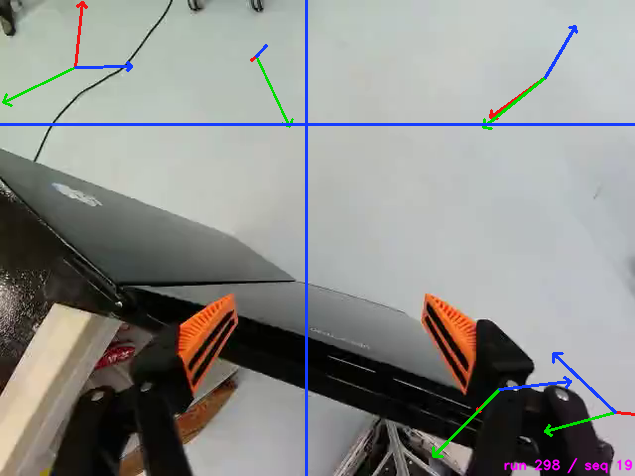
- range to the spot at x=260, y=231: 108.7 cm
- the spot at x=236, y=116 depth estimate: 119.2 cm
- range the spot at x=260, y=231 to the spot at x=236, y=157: 40.1 cm
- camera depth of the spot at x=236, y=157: 115.9 cm
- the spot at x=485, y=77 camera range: 107.6 cm
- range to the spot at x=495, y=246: 96.1 cm
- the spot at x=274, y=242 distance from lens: 107.2 cm
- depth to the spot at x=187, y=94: 124.8 cm
